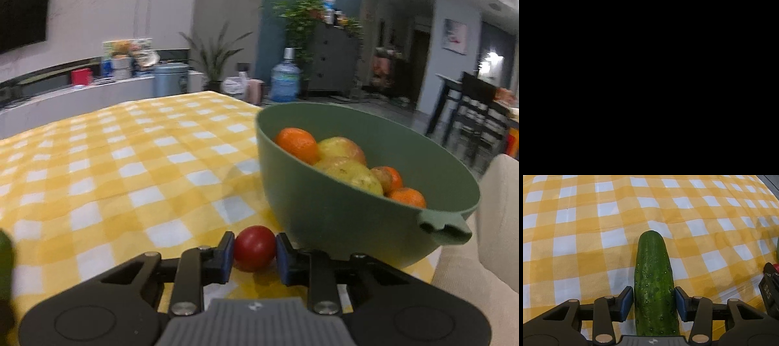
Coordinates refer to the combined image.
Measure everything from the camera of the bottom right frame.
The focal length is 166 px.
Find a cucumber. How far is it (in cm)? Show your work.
Position in the image: (654, 280)
Endpoints: (633, 285), (673, 282)
Size in pixels = √((673 − 633)² + (285 − 282)²) = 40 px
True size ≈ 3.5 cm
Depth = focal length × true size / size in pixels = 166 × 3.5 / 40 = 14.5 cm
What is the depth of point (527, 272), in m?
0.154
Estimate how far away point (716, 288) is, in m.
0.191
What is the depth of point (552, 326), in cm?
6.2
